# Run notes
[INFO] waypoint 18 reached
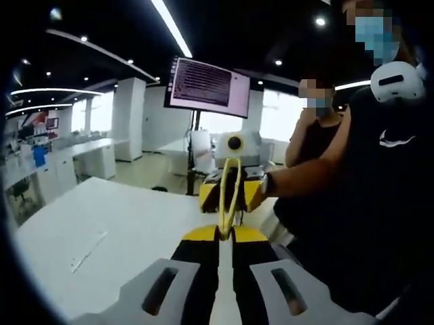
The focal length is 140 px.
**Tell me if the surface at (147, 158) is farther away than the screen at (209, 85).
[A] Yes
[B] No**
[A] Yes

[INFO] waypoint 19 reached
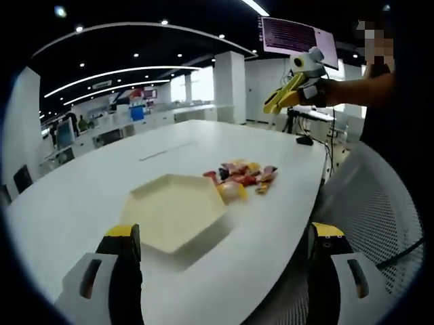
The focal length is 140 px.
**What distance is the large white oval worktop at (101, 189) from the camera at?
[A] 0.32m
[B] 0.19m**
[A] 0.32m

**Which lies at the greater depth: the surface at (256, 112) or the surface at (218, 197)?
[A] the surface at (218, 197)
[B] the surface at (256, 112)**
[B] the surface at (256, 112)

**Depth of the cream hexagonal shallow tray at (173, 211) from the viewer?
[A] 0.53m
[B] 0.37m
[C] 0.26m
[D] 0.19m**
[C] 0.26m

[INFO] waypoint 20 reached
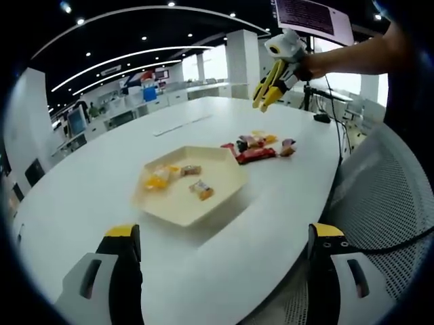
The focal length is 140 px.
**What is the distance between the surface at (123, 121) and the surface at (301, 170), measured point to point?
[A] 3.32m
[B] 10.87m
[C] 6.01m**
[A] 3.32m

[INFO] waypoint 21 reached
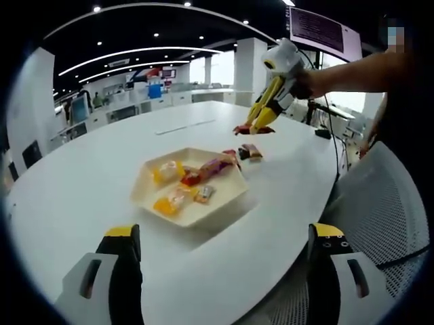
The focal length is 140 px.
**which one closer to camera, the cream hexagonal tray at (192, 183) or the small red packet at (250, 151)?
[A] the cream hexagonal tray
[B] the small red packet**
[A] the cream hexagonal tray

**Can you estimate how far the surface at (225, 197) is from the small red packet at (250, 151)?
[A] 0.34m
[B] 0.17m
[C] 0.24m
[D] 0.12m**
[B] 0.17m

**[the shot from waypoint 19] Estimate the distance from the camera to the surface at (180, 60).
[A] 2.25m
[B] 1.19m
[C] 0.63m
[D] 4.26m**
[D] 4.26m

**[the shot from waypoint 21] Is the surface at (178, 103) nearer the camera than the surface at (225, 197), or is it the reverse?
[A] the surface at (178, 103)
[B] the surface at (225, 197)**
[B] the surface at (225, 197)

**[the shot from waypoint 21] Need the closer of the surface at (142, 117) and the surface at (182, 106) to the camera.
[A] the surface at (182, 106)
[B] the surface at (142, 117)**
[B] the surface at (142, 117)

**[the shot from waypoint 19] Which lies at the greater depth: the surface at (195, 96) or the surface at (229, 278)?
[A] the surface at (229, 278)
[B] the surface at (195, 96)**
[B] the surface at (195, 96)

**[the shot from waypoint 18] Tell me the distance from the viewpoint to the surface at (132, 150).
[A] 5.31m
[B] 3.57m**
[B] 3.57m

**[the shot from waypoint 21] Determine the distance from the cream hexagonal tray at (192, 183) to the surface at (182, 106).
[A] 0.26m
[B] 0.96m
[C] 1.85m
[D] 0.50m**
[B] 0.96m

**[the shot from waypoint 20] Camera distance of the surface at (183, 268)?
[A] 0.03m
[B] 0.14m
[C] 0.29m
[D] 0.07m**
[B] 0.14m

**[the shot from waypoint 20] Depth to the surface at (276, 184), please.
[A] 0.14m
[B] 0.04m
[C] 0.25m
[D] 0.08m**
[C] 0.25m

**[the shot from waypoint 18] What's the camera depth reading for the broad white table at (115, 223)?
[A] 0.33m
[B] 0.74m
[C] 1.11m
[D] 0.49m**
[D] 0.49m

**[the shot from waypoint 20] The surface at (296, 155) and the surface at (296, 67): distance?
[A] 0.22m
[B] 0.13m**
[A] 0.22m

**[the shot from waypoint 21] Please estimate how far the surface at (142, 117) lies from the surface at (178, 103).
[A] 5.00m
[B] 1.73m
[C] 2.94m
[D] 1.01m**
[B] 1.73m

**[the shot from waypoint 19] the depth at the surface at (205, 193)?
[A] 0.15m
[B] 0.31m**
[B] 0.31m

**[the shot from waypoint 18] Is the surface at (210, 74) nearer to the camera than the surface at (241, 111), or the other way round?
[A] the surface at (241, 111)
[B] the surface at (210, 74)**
[B] the surface at (210, 74)

